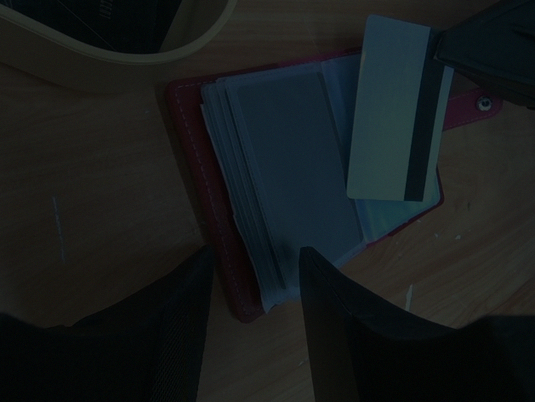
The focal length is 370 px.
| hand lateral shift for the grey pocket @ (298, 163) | 2cm to the right |
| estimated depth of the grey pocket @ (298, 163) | 16cm |
